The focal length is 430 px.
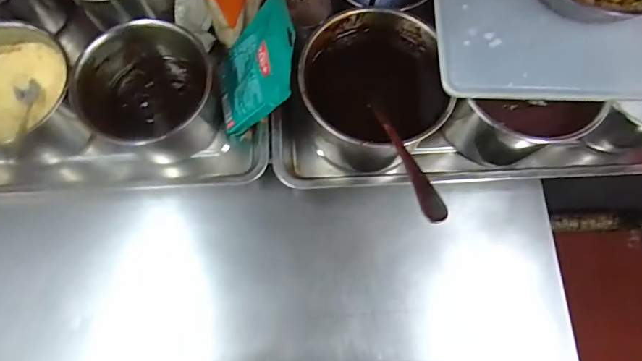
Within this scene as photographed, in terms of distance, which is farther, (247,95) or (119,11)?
(119,11)

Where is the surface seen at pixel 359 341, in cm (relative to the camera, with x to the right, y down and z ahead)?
(4.7, 19.6, 52.5)

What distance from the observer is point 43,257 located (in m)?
0.55

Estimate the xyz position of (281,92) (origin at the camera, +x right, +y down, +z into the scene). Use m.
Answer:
(-0.044, -0.098, 0.475)

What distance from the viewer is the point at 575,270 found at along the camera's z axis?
1.61m

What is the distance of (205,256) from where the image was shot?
56.5 centimetres

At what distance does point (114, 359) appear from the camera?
530 mm

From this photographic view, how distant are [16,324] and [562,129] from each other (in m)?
0.71

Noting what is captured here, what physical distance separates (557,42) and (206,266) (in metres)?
0.51

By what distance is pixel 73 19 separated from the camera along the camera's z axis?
644mm

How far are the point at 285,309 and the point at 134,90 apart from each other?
0.34 m

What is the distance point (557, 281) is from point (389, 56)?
36.6cm

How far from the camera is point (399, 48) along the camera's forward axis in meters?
0.54

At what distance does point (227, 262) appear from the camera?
0.56m

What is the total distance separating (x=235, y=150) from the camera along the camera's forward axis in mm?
605

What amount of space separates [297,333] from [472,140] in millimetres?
340

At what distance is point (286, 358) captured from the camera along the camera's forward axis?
1.700ft

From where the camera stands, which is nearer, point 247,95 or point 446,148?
point 247,95

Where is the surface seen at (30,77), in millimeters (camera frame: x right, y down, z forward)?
(-364, -130, 537)

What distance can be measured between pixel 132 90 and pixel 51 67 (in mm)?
95
